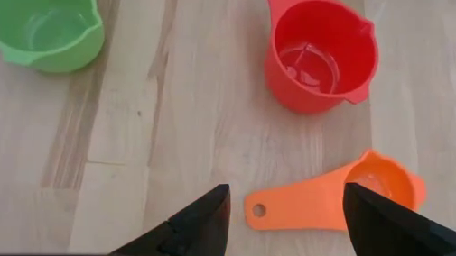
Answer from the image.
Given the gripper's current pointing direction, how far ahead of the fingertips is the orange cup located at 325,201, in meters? About 0.090 meters.
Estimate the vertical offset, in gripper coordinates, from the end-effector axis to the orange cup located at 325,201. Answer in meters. Down by 0.059 meters.
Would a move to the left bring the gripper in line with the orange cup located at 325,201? No.
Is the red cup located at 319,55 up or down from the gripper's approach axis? Up.
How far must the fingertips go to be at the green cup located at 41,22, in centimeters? About 24.8 centimeters.
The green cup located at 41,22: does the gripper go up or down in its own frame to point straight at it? Up.
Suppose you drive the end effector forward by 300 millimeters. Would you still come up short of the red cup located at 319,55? No.
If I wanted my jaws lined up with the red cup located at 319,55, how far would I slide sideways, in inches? Right by 1.8 inches.
